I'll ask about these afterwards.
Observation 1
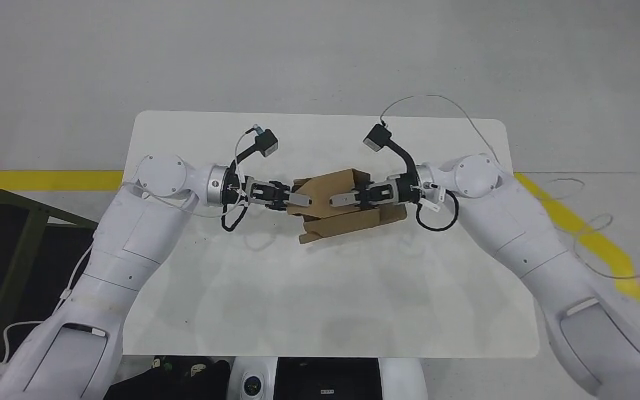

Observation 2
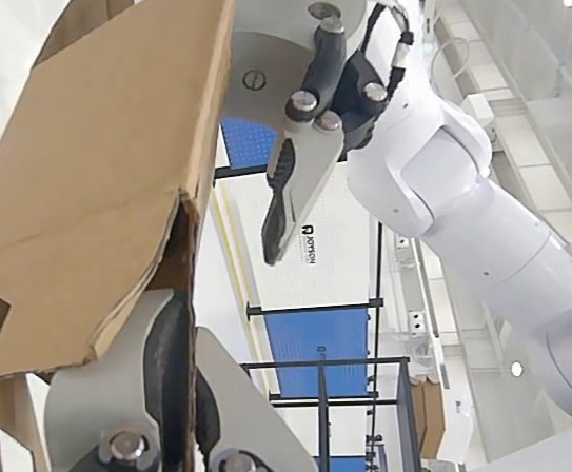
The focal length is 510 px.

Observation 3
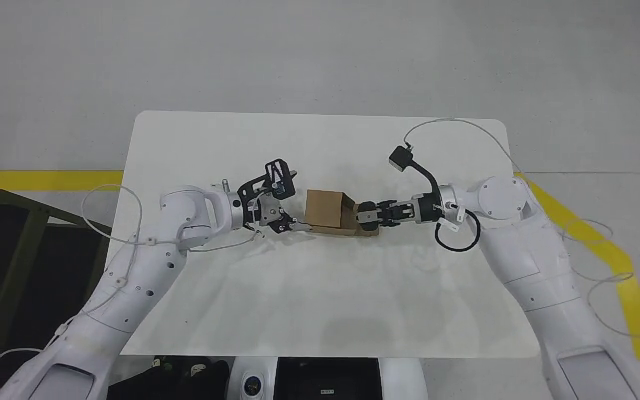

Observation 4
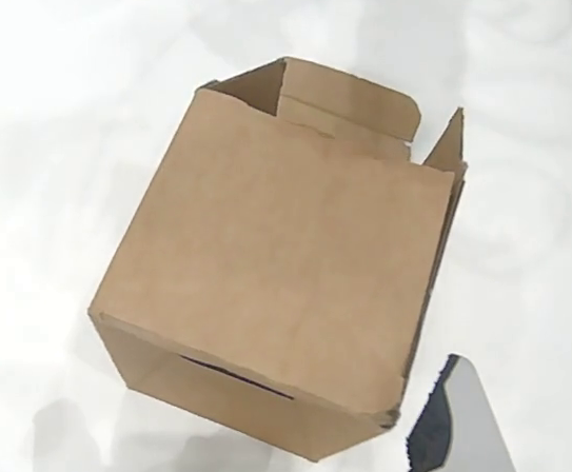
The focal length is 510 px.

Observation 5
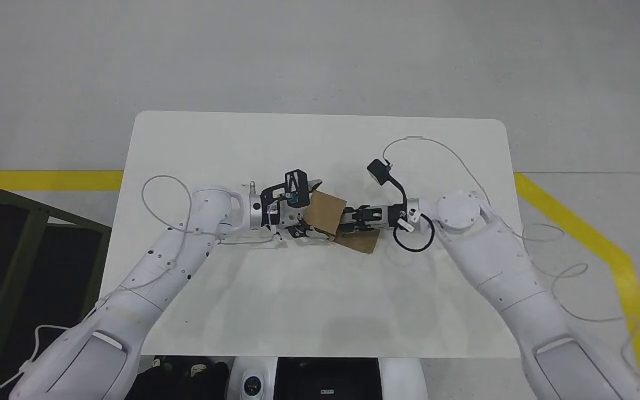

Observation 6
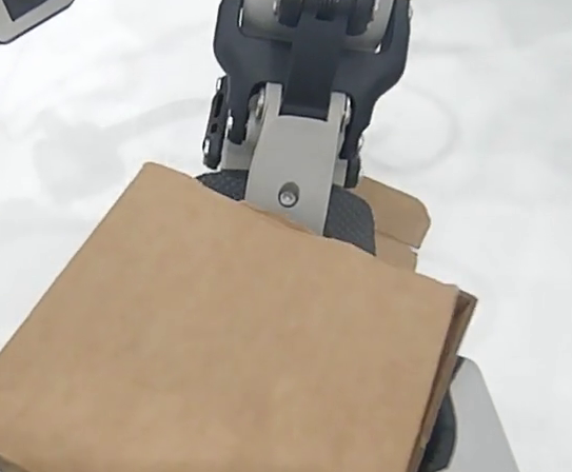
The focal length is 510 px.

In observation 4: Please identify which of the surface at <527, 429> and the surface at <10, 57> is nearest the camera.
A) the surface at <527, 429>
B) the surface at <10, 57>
A) the surface at <527, 429>
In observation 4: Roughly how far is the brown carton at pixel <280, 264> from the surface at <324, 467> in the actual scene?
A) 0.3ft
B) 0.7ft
A) 0.3ft
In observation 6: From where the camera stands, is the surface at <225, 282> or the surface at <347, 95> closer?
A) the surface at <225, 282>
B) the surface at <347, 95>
A) the surface at <225, 282>
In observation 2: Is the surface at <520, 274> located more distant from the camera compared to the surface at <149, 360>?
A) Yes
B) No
A) Yes
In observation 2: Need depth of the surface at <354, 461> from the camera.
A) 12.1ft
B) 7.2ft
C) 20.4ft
A) 12.1ft
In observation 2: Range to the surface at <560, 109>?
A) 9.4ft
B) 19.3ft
B) 19.3ft
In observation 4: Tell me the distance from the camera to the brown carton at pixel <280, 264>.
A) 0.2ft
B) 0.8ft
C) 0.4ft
C) 0.4ft
